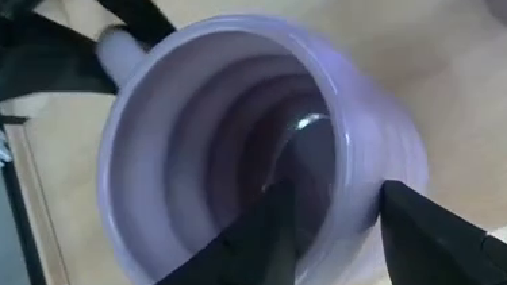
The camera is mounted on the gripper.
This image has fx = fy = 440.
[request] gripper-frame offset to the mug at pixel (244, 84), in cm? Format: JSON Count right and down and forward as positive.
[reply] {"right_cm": -3, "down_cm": -2, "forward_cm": 4}
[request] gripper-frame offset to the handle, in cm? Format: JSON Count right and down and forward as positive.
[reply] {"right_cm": -7, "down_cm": -3, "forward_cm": 5}
